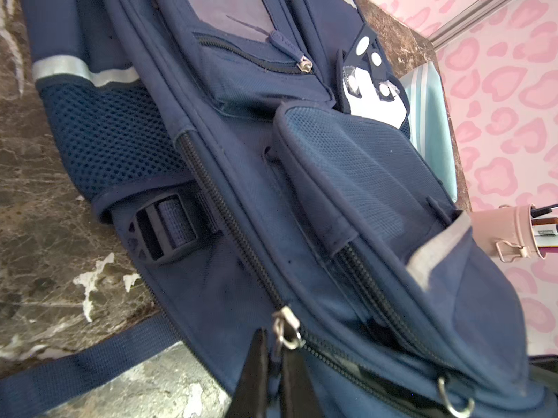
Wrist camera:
Please tell me the depth of pixel (368, 159) as seen from the camera.
1) 227 mm 2) 97 mm 3) 148 mm
3)
Please tell me the depth of pixel (83, 156) as seen from the camera.
1) 58 mm 2) 127 mm 3) 606 mm 4) 277 mm
2)
Please tell me the depth of pixel (310, 94) as seen from the camera.
1) 357 mm 2) 178 mm 3) 716 mm 4) 1437 mm
2)
Please tell me the depth of pixel (19, 379) as seen from the camera.
1) 127 mm 2) 279 mm 3) 27 mm 4) 58 mm
1)
Please tell me the depth of pixel (386, 199) as seen from the camera.
1) 67 mm 2) 95 mm 3) 136 mm
3)
Please tell me the depth of pixel (36, 233) as seen from the camera.
1) 148 mm 2) 70 mm 3) 33 mm 4) 316 mm
1)
Distance of pixel (465, 397) from the lens?
1) 91 mm 2) 162 mm
1)
Please give distance of pixel (310, 94) from pixel (386, 199).
1) 23 mm 2) 47 mm 3) 95 mm 4) 193 mm
3)
